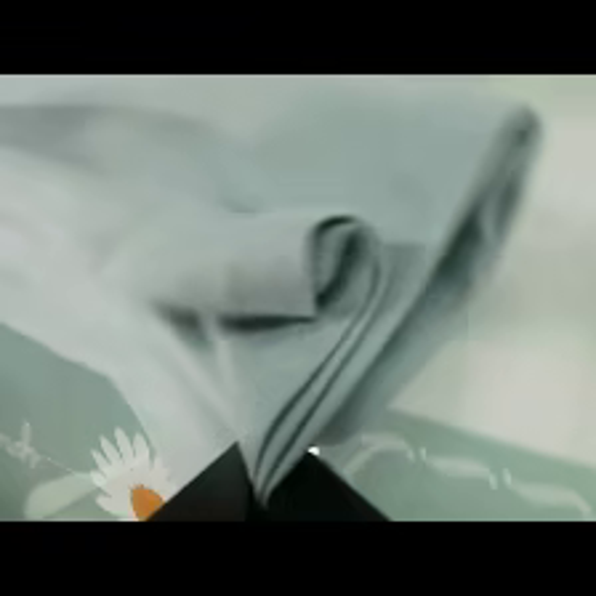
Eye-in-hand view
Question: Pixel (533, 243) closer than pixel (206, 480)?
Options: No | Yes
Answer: No

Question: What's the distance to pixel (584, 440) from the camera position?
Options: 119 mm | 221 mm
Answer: 221 mm

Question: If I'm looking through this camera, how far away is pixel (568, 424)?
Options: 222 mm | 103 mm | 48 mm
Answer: 222 mm

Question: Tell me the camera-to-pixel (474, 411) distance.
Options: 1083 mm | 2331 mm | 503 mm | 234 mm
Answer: 234 mm

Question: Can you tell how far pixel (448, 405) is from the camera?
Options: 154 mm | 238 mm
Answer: 238 mm

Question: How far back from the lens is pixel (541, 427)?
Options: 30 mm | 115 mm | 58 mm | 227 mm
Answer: 227 mm

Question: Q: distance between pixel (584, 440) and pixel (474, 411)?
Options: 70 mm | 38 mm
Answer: 38 mm

